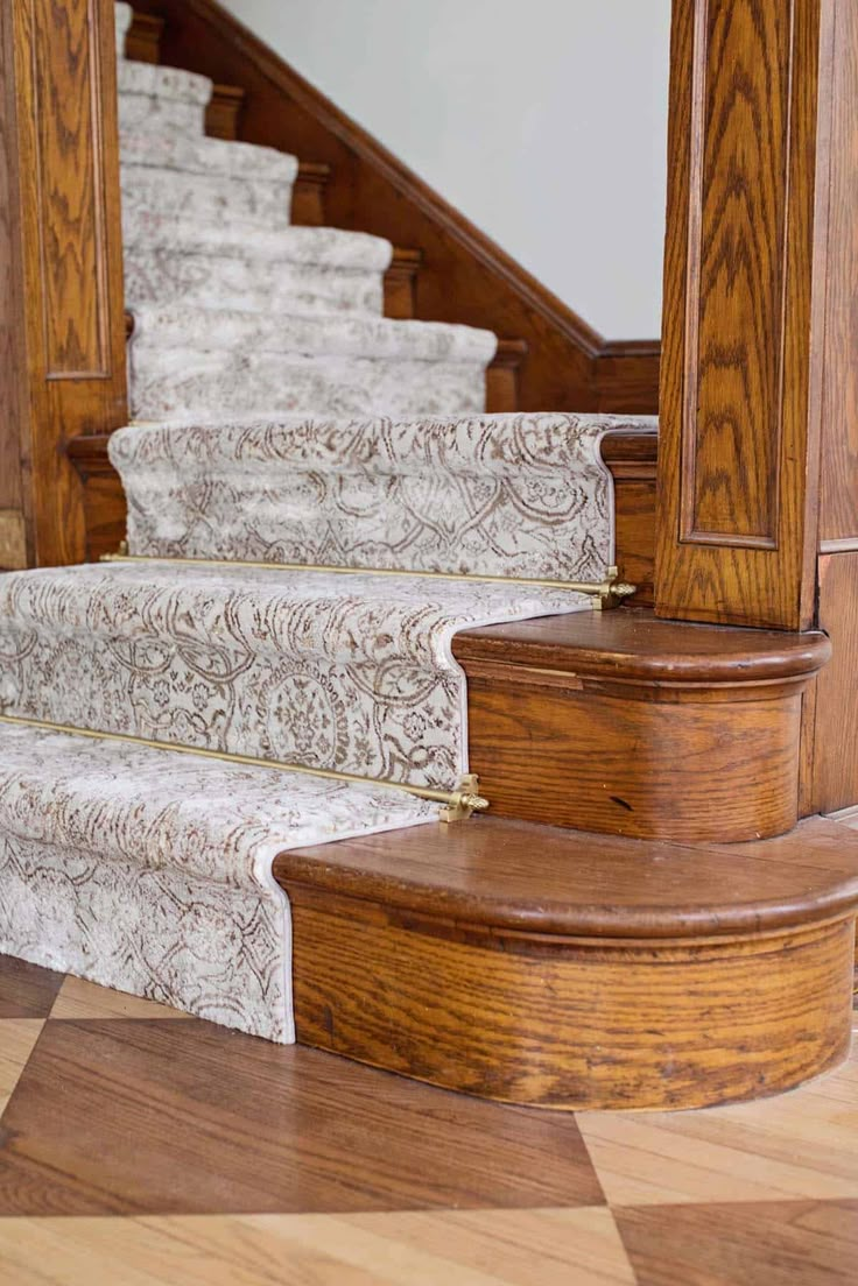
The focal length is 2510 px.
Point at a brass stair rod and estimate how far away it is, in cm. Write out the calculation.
Position in the image: (591, 588)
Edges: (104, 557), (633, 588)
Span in pixels = √((633 − 104)² + (588 − 557)²) = 530 px
True span ≈ 75.0 cm
Distance from the camera = focal length × true span ÷ span in pixels = 2510 × 75.0 ÷ 530 = 355.2 cm
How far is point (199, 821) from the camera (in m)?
3.271
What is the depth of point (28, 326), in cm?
417.6
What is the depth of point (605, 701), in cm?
323.0
